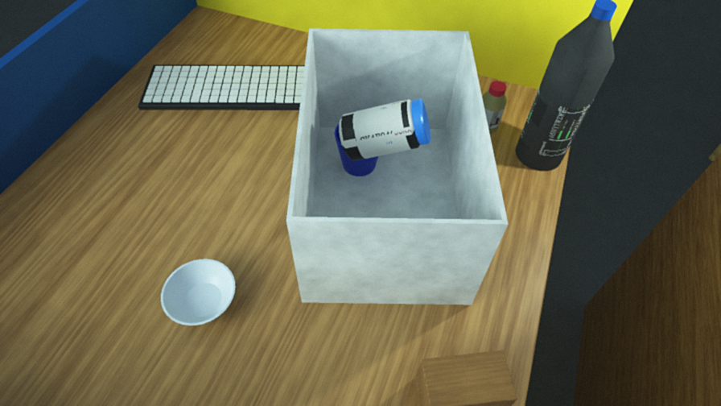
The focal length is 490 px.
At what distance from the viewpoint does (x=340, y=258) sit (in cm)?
64.3

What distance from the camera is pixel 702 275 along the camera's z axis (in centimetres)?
94.5

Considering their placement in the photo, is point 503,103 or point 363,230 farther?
point 503,103

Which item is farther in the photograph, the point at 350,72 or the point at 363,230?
the point at 350,72

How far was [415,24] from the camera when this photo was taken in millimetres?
1042

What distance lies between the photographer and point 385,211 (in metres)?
0.852

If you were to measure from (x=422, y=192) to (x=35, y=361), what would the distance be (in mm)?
645

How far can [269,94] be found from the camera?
3.301 ft

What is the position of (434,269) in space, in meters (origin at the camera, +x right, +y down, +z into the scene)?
(0.101, 0.090, 0.665)

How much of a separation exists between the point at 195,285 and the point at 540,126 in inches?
24.66

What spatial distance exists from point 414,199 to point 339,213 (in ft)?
0.449

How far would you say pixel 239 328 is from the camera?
726 millimetres

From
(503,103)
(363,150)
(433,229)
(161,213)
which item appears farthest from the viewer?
(503,103)

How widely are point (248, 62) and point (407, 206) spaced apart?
1.696ft

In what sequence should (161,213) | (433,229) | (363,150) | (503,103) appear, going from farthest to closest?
(503,103)
(161,213)
(363,150)
(433,229)

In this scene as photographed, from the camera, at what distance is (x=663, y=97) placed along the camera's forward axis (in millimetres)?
2245

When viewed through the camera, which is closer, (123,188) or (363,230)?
(363,230)

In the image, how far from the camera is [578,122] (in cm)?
82.3

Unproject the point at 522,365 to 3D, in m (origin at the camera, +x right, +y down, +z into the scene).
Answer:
(0.231, 0.231, 0.699)

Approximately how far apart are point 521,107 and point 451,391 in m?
0.637

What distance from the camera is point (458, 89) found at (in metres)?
0.849

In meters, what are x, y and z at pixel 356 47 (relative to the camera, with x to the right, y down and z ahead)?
(-0.006, -0.260, 0.823)

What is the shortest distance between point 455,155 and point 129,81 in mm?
706
